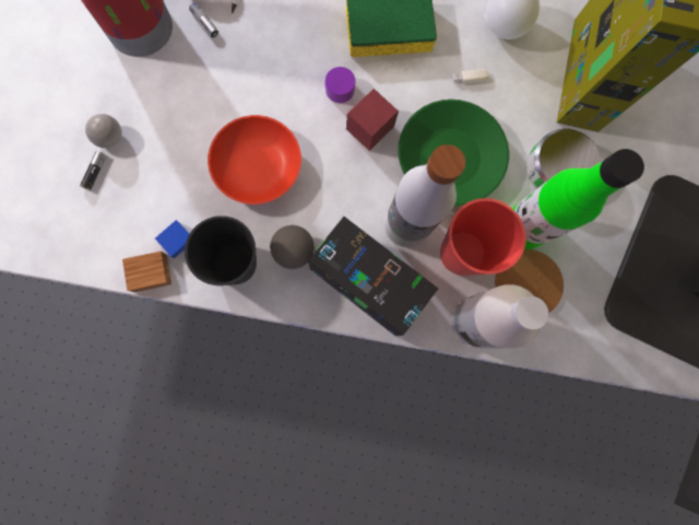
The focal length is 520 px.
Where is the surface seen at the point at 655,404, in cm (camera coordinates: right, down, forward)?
(79.1, 36.6, 135.9)

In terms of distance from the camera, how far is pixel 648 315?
65.3 centimetres

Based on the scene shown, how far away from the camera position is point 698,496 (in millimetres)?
490

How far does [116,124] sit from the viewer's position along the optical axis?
2.114 feet

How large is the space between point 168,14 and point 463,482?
1.201m

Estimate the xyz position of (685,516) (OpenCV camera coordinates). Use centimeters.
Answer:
(84.0, 63.7, 131.8)

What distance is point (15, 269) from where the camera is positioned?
2.102 ft

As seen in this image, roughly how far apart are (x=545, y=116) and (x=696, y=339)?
1.111 ft

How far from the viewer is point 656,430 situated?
4.424ft

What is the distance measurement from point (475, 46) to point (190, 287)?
49.8cm

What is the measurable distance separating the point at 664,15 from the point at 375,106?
305 mm

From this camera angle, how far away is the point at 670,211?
2.215ft

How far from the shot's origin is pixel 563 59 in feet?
2.344

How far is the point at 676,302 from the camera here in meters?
0.657

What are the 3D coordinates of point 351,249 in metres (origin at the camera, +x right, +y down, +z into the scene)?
(0.001, -0.014, 0.587)

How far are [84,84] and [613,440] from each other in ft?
4.591

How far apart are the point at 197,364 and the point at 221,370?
0.064 m

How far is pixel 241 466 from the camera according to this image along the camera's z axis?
1.294 meters
